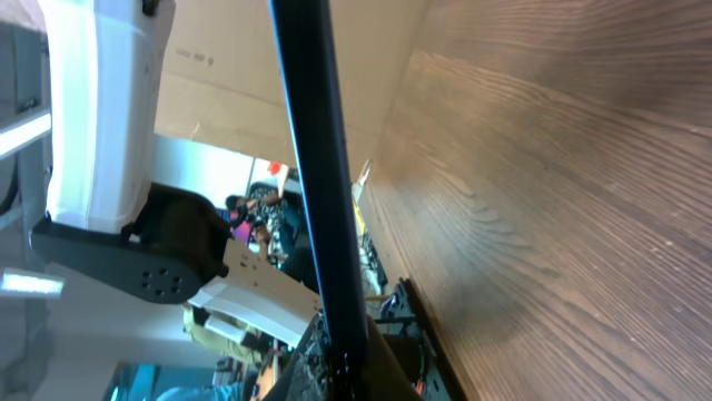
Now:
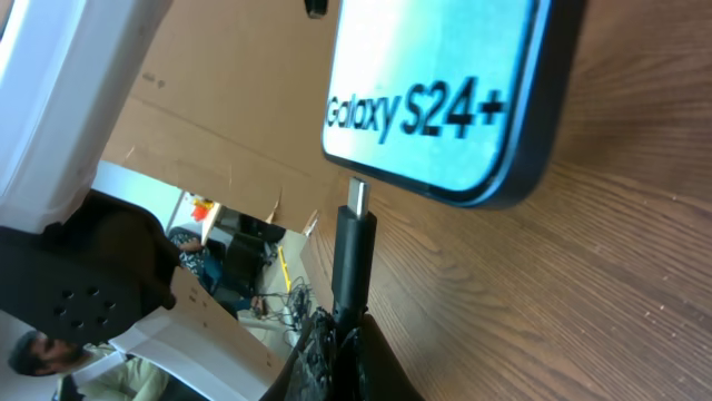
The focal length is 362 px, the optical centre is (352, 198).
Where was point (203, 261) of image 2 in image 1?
[282, 211]
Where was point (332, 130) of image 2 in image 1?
moved
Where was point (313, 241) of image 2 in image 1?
[367, 189]
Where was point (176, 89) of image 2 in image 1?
[223, 65]
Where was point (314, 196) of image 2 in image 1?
[364, 147]
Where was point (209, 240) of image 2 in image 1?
[285, 191]
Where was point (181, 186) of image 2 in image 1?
[244, 152]
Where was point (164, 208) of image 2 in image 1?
[242, 167]
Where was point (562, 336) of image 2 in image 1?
[577, 272]
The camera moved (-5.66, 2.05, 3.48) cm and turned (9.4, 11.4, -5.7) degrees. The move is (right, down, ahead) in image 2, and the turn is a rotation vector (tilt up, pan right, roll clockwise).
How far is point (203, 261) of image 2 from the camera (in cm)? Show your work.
Match in image 1: (282, 211)
Lens distortion: small
Corrected for the turn = (282, 211) rotated by (-9.4, -11.4, 5.7) degrees = (197, 263)
Disparity in x = 197 − 203 = -6 px, too small to triangulate
Depth ≈ 326.4 cm
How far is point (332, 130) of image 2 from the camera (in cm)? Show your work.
Match in image 1: it moved, so can't triangulate
Depth ≈ 10.3 cm
